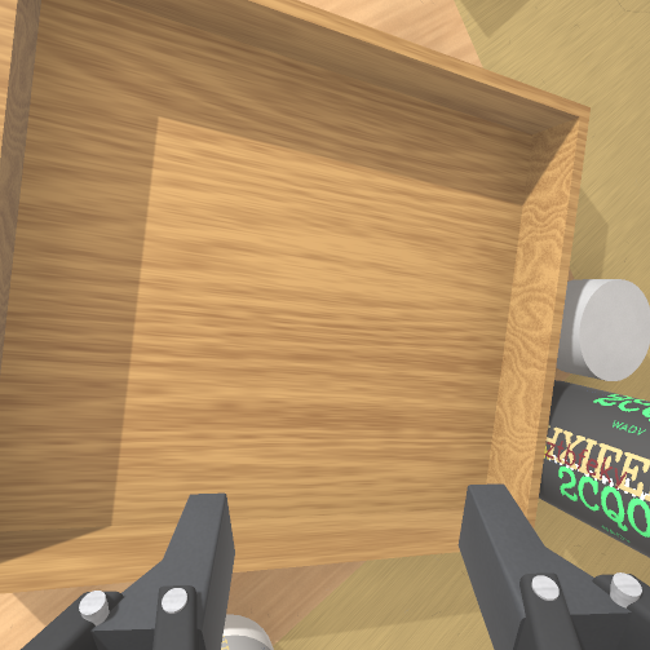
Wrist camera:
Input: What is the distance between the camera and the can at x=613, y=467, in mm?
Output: 227 mm
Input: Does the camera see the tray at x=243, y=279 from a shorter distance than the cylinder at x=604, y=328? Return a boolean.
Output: true
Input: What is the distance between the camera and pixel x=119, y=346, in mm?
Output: 205 mm
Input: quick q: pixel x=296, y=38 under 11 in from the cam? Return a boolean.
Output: true
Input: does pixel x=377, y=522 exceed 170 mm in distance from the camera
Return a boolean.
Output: true
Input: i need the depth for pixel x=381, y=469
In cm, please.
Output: 26.2 cm
